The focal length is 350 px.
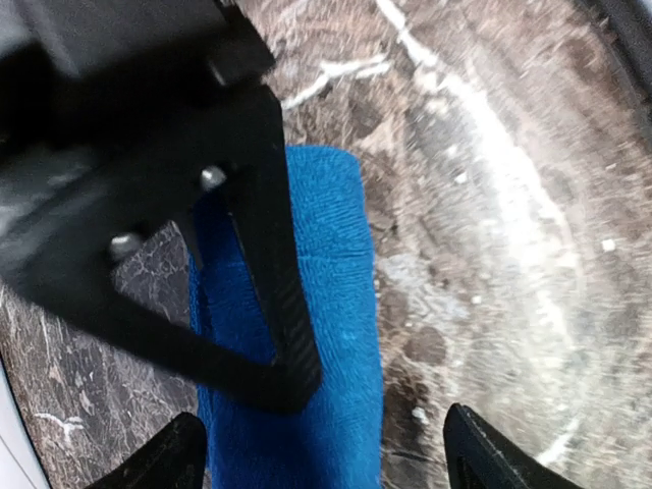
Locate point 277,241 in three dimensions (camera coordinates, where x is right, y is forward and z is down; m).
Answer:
(-0.009, 0.078, -0.001)

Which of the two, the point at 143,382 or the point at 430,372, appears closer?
the point at 430,372

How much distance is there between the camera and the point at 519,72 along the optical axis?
0.402 feet

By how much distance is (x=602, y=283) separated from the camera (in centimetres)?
10.9

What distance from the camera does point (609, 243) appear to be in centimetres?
10.9

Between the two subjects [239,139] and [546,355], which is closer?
[239,139]

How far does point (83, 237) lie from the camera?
43 mm

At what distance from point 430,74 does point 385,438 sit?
0.154 m

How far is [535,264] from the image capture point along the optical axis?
118 millimetres

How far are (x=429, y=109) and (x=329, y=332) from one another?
9.8cm

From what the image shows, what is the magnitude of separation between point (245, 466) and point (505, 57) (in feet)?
0.610

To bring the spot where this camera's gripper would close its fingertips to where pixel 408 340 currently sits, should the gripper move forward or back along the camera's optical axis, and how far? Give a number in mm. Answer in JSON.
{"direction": "forward", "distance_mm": 36}

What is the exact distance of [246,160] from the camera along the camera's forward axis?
6.7 cm

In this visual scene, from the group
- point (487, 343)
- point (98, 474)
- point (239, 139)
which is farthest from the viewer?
point (98, 474)

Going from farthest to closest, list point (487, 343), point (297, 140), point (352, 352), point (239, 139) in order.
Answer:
point (297, 140) → point (487, 343) → point (352, 352) → point (239, 139)

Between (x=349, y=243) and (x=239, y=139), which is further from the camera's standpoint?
(x=349, y=243)

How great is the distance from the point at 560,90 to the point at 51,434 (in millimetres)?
376

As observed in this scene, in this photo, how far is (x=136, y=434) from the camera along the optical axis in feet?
0.522

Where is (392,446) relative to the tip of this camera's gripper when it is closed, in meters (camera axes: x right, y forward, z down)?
(0.029, 0.034, 0.029)

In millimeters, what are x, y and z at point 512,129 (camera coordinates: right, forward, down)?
(80, 123, -47)

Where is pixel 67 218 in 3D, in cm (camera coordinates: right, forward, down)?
(-3.5, 4.1, -0.4)

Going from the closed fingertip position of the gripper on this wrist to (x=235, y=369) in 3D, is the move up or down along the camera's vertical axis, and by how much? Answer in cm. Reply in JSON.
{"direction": "up", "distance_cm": 2.7}

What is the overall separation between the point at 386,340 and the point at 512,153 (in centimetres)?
9.1

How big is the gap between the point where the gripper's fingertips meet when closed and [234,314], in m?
0.043

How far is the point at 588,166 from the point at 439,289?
84mm

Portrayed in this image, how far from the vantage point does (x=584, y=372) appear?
0.108 metres

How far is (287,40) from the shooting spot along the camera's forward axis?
5.93 inches
